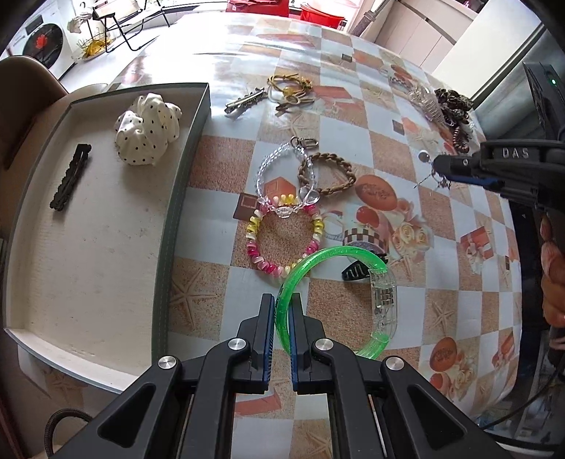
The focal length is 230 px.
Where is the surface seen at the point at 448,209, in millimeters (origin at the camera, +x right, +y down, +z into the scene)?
(224, -30, 245)

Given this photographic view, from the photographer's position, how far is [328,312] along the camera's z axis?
178 millimetres

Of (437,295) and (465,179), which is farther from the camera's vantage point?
(437,295)

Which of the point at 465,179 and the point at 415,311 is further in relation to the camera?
the point at 415,311

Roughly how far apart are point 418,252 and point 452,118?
32.2 cm

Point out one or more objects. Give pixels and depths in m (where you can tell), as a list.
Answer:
- clear bead bracelet [279,174]
- black hair clip [70,176]
- grey tray [169,226]: 0.152 m
- green translucent bangle [356,253]
- metal barrette [245,99]: 0.230 m
- brown braided bracelet [327,172]

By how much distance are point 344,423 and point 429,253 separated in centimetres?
23.4

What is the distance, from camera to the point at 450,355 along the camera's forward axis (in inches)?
7.13

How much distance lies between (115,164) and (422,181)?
0.358 meters

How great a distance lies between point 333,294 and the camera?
184 millimetres

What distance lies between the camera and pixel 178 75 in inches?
9.48

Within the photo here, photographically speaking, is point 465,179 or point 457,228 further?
point 457,228

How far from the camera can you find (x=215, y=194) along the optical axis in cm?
19.4

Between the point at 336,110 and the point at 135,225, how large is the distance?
0.264 metres

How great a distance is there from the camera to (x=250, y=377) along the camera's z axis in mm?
61

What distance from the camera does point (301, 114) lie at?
244 mm

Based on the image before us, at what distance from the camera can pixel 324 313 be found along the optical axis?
6.99 inches

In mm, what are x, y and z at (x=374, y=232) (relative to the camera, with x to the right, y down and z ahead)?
(90, 2, 210)
